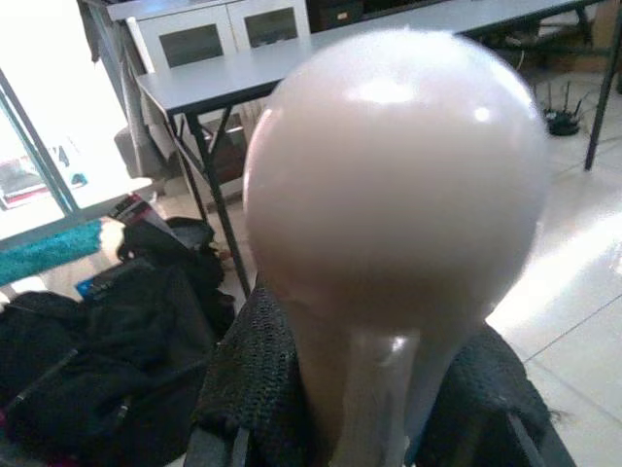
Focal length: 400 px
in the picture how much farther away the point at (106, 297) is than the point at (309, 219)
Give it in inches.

36.8 inches

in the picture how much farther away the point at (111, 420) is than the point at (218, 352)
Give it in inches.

24.9 inches

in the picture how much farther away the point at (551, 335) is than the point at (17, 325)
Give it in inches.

5.8 inches

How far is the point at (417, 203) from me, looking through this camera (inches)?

2.0 inches

